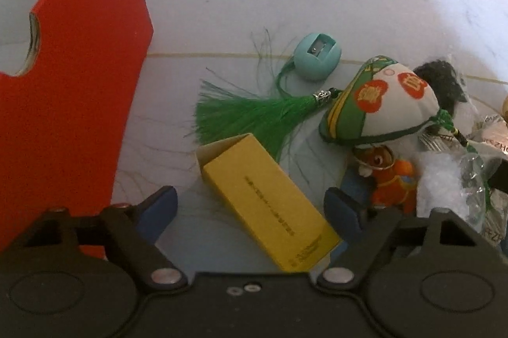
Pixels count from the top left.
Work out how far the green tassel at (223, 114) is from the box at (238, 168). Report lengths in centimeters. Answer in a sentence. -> The distance of the green tassel at (223, 114) from the box at (238, 168) is about 5.9cm.
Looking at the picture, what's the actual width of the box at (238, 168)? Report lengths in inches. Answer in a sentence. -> Width-wise, the box at (238, 168) comes in at 1.2in.
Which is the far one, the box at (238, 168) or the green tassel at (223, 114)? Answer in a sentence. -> Between the box at (238, 168) and the green tassel at (223, 114), the more distant from the lens is the green tassel.
